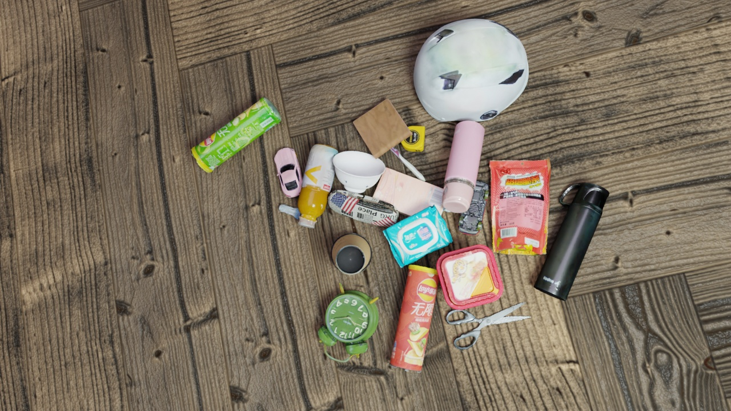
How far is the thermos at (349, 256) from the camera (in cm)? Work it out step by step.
Edge pixels: (351, 233), (351, 275)
Physical span parallel to the image plane ≈ 8.9 cm
Apparent span = 275 − 233 = 42 px
Focal length ≈ 520 px
Distance = focal length × physical span ÷ apparent span = 520 × 8.9 ÷ 42 = 110.2 cm
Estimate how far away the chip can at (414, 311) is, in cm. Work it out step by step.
Edge pixels: (425, 266), (405, 369)
Physical span parallel to the image plane ≈ 22.2 cm
Apparent span = √((425 − 405)² + (369 − 266)²) = 105 px
Distance = focal length × physical span ÷ apparent span = 520 × 22.2 ÷ 105 = 109.9 cm
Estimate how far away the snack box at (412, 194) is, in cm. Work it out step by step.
Edge pixels: (377, 185), (443, 209)
Physical span parallel to the image plane ≈ 15.7 cm
Apparent span = √((443 − 377)² + (209 − 185)²) = 70 px
Distance = focal length × physical span ÷ apparent span = 520 × 15.7 ÷ 70 = 116.6 cm
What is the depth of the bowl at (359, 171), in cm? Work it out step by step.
Edge pixels: (334, 168), (385, 168)
Physical span parallel to the image plane ≈ 11.5 cm
Apparent span = 385 − 334 = 51 px
Distance = focal length × physical span ÷ apparent span = 520 × 11.5 ÷ 51 = 117.3 cm
